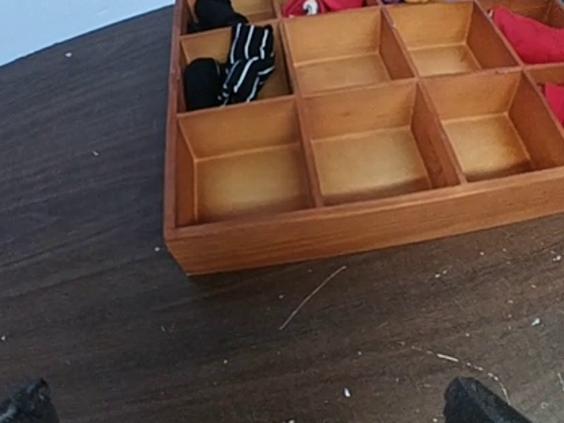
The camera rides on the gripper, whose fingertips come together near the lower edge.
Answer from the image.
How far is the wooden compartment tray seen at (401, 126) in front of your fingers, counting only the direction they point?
24.5 centimeters or so.
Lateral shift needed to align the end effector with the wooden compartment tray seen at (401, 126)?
10.9 centimeters right, more or less.
